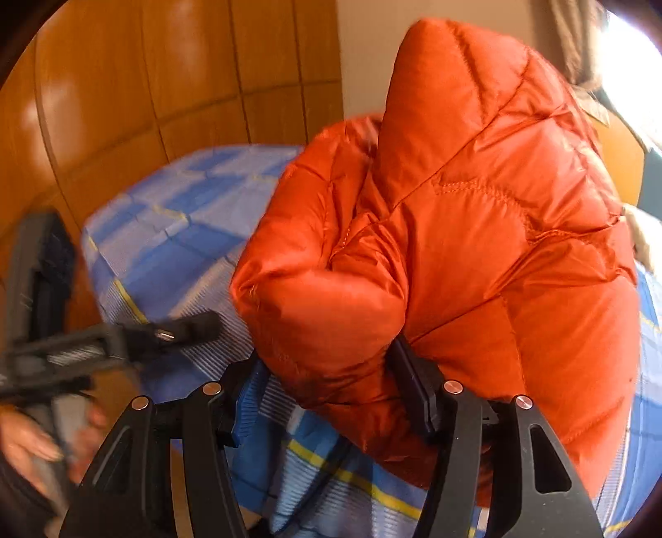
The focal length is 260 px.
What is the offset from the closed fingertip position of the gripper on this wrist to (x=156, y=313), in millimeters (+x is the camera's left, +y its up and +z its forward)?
(204, -4, 114)

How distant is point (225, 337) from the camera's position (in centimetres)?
21.6

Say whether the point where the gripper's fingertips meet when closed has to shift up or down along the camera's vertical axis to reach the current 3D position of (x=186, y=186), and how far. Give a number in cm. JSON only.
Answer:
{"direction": "up", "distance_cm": 24.8}

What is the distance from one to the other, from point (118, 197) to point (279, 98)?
0.824 m

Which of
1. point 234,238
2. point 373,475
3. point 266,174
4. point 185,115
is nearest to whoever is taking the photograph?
point 373,475

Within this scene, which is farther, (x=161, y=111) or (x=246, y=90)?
(x=246, y=90)

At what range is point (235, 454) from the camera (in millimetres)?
149

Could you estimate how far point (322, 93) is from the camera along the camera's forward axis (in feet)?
3.760

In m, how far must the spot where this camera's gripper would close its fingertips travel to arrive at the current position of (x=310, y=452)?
0.088

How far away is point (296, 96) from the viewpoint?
1.031m

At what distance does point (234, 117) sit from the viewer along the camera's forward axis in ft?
2.759

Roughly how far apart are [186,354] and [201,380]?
1.31 inches

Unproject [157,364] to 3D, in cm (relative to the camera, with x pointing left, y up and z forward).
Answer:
(17.0, -8.5, 19.6)

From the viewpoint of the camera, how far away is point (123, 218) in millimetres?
448

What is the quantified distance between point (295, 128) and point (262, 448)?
1.324m

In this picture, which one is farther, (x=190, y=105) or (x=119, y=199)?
(x=190, y=105)

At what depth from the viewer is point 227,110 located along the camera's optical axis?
0.799 metres

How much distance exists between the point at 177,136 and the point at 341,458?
3.301 feet

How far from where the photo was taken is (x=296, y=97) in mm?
1029

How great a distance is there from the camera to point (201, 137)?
2.534ft

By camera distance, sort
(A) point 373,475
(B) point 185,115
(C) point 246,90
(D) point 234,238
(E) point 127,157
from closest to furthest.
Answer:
1. (A) point 373,475
2. (D) point 234,238
3. (E) point 127,157
4. (B) point 185,115
5. (C) point 246,90

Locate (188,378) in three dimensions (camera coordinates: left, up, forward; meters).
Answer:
(0.129, -0.090, 0.190)

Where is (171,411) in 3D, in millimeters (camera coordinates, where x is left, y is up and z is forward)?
(51, -43, 62)

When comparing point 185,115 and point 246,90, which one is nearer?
point 185,115

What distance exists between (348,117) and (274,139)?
0.586 meters

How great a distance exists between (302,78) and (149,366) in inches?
53.05

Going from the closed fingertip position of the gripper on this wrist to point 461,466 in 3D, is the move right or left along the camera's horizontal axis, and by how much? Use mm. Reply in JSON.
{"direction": "right", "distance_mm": 29}
